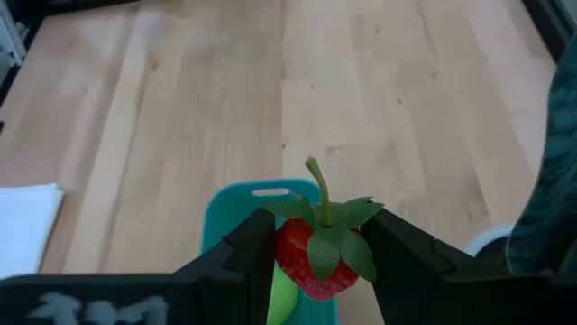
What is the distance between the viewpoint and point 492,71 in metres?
0.319

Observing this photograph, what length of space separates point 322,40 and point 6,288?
395 mm

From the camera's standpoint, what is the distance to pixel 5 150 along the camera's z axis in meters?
0.386

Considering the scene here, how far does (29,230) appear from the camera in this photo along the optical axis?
0.320 m

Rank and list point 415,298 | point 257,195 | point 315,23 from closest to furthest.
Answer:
point 415,298, point 257,195, point 315,23

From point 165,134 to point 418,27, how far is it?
0.341 m

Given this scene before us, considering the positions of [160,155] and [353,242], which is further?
[160,155]

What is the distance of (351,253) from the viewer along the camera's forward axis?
0.086m

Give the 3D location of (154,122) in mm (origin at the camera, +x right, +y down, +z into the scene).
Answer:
(-171, -53, 367)

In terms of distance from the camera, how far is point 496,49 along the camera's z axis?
33.0 cm

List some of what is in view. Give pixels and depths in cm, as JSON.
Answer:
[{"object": "tupperware", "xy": [236, 209], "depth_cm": 26.2}, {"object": "tiny red strawberry-like fruit", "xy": [314, 255], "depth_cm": 8.7}]

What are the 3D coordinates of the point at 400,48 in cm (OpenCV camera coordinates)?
(13.4, -14.1, 35.3)

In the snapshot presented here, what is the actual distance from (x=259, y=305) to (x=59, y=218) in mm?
364

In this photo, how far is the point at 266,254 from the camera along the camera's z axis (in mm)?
77

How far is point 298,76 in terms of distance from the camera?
0.360 meters

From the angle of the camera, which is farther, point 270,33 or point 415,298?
point 270,33

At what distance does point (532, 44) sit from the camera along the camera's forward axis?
1.066ft

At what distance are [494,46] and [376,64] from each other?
134mm
